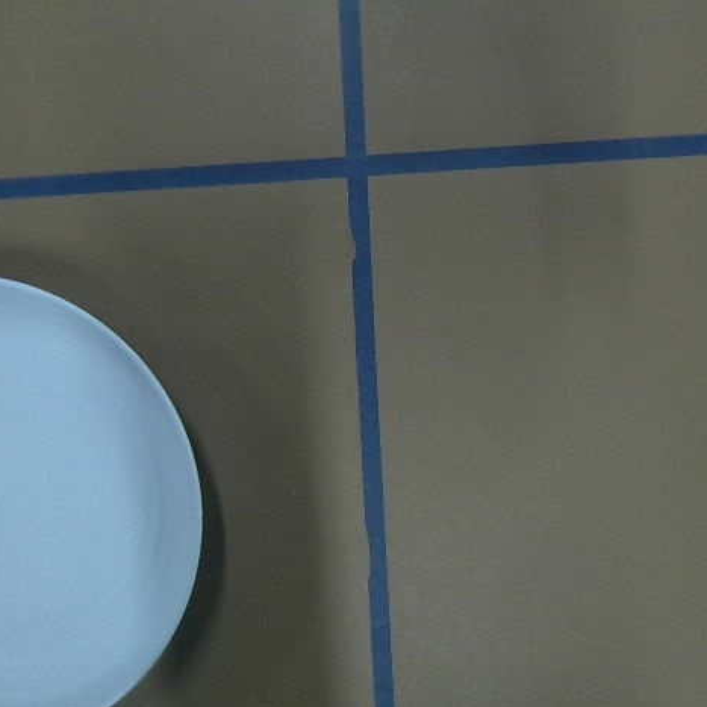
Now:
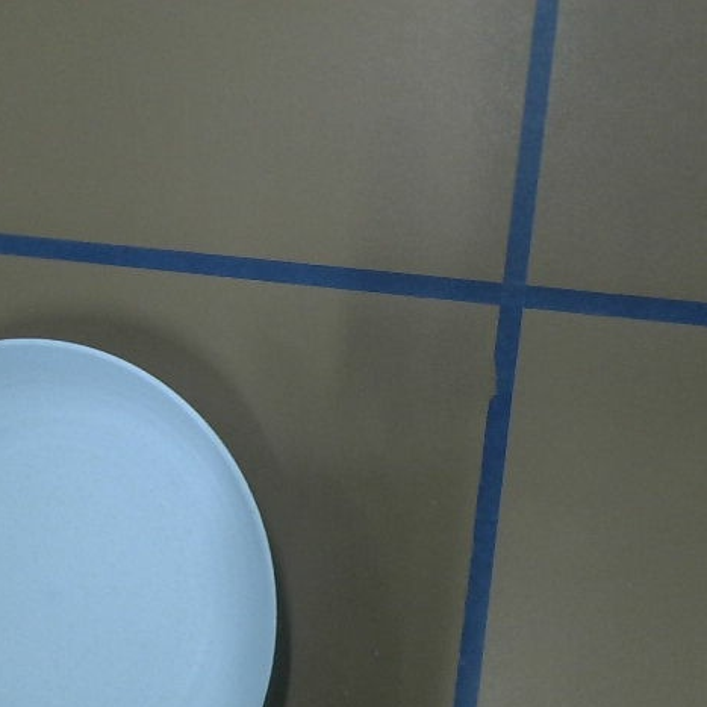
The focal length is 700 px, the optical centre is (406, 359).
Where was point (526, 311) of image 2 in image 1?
[370, 179]
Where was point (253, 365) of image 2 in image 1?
[137, 269]
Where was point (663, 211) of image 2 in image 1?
[474, 69]
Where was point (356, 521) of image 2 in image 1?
[256, 388]
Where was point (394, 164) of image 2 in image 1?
[229, 61]
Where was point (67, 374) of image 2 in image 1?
out of view
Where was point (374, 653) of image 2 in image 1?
[292, 494]
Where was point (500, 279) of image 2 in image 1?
[343, 153]
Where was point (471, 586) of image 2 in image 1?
[363, 423]
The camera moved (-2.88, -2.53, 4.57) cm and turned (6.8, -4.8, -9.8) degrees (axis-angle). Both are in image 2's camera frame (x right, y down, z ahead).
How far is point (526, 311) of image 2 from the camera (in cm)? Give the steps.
In image 1: (370, 179)
Lens distortion: small
Without the rotation = (370, 179) rotated by (-6.8, 4.8, 9.8) degrees = (452, 266)
Disparity in x = 452 − 526 = -74 px
Pixels from centre = 452 − 406 = 46 px
Depth = (focal length × move right − pixels from centre × move ahead) ÷ disparity = (700 × (-2.88) − 46 × 4.57) ÷ (-74) = (-2016 − 210.22) ÷ (-74) = -2226.22 ÷ (-74) = 30.1 cm
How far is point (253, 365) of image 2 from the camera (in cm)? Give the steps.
In image 1: (137, 269)
Lens distortion: small
Without the rotation = (137, 269) rotated by (-6.8, 4.8, 9.8) degrees = (216, 316)
Disparity in y = 316 − 365 = -49 px
Pixels from centre = 316 − 359 = -43 px
Depth = (focal length × move down − pixels from centre × move ahead) ÷ disparity = (700 × (-2.53) − (-43) × 4.57) ÷ (-49) = (-1771 − (-196.51)) ÷ (-49) = -1574.49 ÷ (-49) = 32.1 cm
